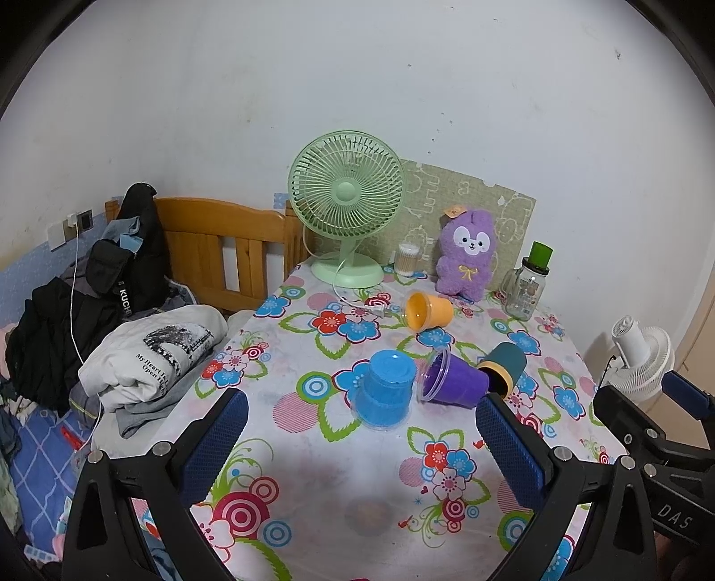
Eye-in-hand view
<question>How far from the camera would you say point (433, 416) is (millimeters)?</question>
<answer>Approximately 339 mm.</answer>
<question>I'd like the distance from the camera to point (363, 181). [millimeters]</question>
<answer>Roughly 448 mm.</answer>
<question>Point (491, 466) vs point (208, 271): is the first one nearer the camera?</question>
<answer>Yes</answer>
<question>Is it point (439, 198) or point (323, 406) that's closer to the camera?</question>
<answer>Looks like point (323, 406).</answer>
<question>Let me check the distance from point (363, 181) to point (439, 198). [millimeters]</question>
<answer>They're about 271 mm apart.</answer>
<question>Could you tell me how far apart point (208, 271) and point (573, 432) really are (millimeters)?</question>
<answer>About 1045 mm apart.</answer>
<question>Under 170 mm from the camera, point (573, 432)?</question>
<answer>No</answer>
<question>For the log: distance between point (323, 406) and point (433, 416) (millimeters)?</question>
<answer>Approximately 145 mm.</answer>
